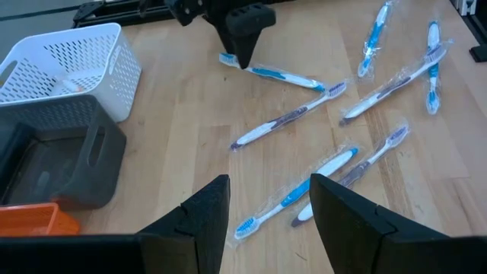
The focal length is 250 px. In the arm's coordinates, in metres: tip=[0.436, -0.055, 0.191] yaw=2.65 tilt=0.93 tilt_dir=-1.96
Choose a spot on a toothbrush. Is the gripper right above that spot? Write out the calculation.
Toothbrush: at (249, 227)
Spot straight below the gripper: (279, 251)
Error right in the picture ≈ -0.032 m
Error up in the picture ≈ 0.025 m
Picture right, in the arm's axes = (cos(yaw), sin(yaw)) = (cos(2.65), sin(2.65)) = (-0.882, 0.472)
Picture up, in the arm's axes = (-sin(yaw), cos(yaw)) = (-0.472, -0.882)
Move = error right * picture right + error up * picture up = -0.032 * (-0.882, 0.472) + 0.025 * (-0.472, -0.882) = (0.016, -0.037) m
Goal = tip + move = (0.436, -0.055) + (0.016, -0.037) = (0.452, -0.092) m
Length of the move = sqrt(0.016^2 + (-0.037)^2) = 0.040 m
Lined up (within 0.02 m)? 0.040 >= 0.02, so no
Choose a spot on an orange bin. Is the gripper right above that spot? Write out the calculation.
Orange bin: at (29, 220)
Spot straight below the gripper: (279, 251)
Error right in the picture ≈ -0.309 m
Error up in the picture ≈ 0.037 m
Picture right, in the arm's axes = (cos(yaw), sin(yaw)) = (cos(2.65), sin(2.65)) = (-0.882, 0.472)
Picture up, in the arm's axes = (-sin(yaw), cos(yaw)) = (-0.472, -0.882)
Move = error right * picture right + error up * picture up = -0.309 * (-0.882, 0.472) + 0.037 * (-0.472, -0.882) = (0.255, -0.178) m
Goal = tip + move = (0.436, -0.055) + (0.255, -0.178) = (0.691, -0.233) m
Length of the move = sqrt(0.255^2 + (-0.178)^2) = 0.311 m
Lined up (within 0.02 m)? 0.311 >= 0.02, so no
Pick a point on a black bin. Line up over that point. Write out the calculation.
Black bin: at (63, 140)
Spot straight below the gripper: (279, 251)
Error right in the picture ≈ -0.340 m
Error up in the picture ≈ 0.173 m
Picture right, in the arm's axes = (cos(yaw), sin(yaw)) = (cos(2.65), sin(2.65)) = (-0.882, 0.472)
Picture up, in the arm's axes = (-sin(yaw), cos(yaw)) = (-0.472, -0.882)
Move = error right * picture right + error up * picture up = -0.340 * (-0.882, 0.472) + 0.173 * (-0.472, -0.882) = (0.218, -0.313) m
Goal = tip + move = (0.436, -0.055) + (0.218, -0.313) = (0.654, -0.368) m
Length of the move = sqrt(0.218^2 + (-0.313)^2) = 0.381 m
Lined up already (within 0.02 m)? 0.381 >= 0.02, so no
